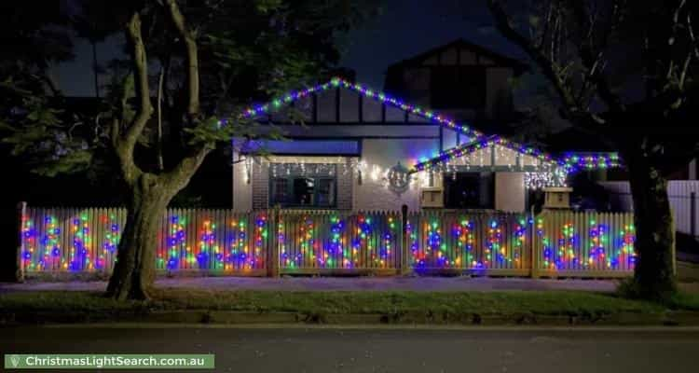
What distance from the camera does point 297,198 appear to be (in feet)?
62.8

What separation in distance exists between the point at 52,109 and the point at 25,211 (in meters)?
3.32

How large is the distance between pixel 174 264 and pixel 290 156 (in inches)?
254

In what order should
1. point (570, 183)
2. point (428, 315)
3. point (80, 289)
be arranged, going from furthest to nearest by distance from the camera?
point (570, 183), point (80, 289), point (428, 315)

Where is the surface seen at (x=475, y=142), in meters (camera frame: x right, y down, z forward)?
(3.78, -1.33, 17.69)

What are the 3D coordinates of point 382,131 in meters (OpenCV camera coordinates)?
(1.07, -1.79, 19.03)

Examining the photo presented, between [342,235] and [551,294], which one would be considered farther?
[342,235]

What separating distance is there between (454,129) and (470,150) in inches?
58.4

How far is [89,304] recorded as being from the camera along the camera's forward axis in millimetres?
9305

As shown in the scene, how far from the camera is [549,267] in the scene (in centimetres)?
1270

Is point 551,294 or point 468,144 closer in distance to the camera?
point 551,294

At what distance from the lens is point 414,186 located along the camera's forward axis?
1903 cm

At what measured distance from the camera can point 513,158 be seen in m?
17.9

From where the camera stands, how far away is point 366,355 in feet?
22.9

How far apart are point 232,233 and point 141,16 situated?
4.77 metres

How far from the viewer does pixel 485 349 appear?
24.0 ft

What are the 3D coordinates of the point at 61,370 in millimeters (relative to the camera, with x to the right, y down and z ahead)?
(-3123, 2000, 6414)

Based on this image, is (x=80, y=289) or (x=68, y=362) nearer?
(x=68, y=362)

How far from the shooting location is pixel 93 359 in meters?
6.77

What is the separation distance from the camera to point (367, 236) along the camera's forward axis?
13.0m

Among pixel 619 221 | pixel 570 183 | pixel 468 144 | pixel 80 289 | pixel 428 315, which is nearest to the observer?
pixel 428 315

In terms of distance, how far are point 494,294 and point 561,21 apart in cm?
518

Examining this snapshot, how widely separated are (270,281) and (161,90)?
4.50 metres
